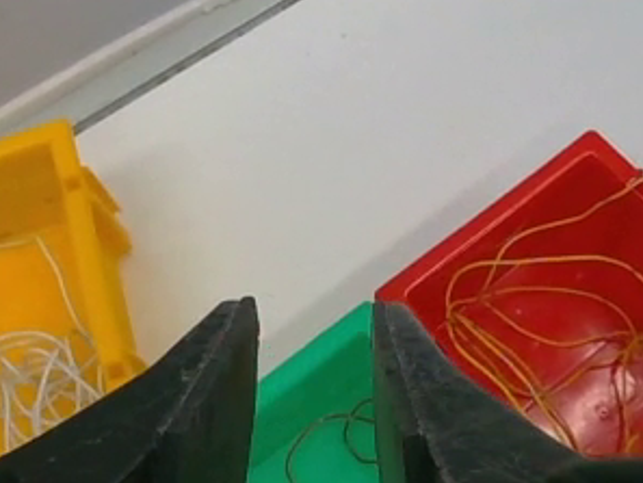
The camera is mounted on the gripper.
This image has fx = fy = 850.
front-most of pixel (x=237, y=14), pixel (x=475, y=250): Pixel (x=475, y=250)
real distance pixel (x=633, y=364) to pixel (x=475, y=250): 4.2 inches
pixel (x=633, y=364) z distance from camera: 15.4 inches
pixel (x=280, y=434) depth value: 14.7 inches
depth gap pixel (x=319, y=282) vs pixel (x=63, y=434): 13.4 inches
